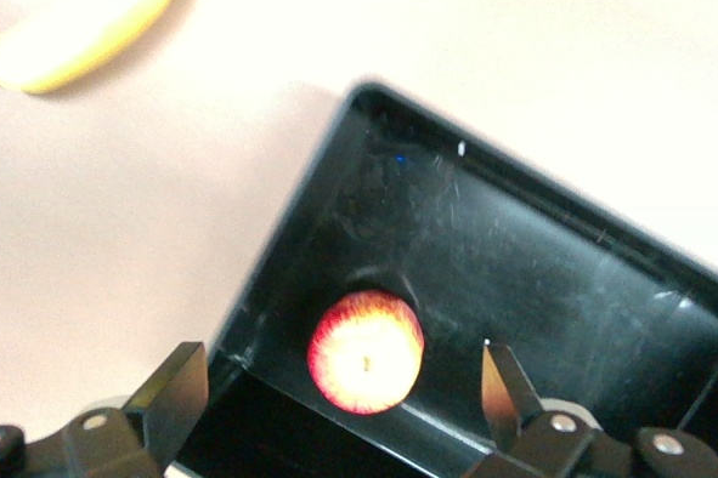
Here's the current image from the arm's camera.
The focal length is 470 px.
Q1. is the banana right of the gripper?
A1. no

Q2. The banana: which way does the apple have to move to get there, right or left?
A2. left

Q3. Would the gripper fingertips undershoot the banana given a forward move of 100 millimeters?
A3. yes

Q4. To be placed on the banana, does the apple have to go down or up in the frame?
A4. up

